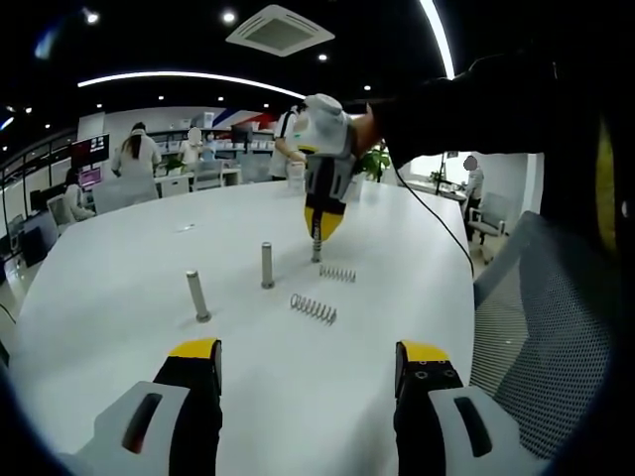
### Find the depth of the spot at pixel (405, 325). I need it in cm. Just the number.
20.4

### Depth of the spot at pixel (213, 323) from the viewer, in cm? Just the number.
19.1

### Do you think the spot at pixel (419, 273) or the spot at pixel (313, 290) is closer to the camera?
spot at pixel (313, 290)

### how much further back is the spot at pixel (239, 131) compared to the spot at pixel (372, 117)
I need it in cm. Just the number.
316.7

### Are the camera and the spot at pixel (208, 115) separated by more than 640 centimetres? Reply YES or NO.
NO

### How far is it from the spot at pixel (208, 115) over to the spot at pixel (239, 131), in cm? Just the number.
170.9

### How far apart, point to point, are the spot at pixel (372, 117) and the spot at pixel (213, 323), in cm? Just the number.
33.2

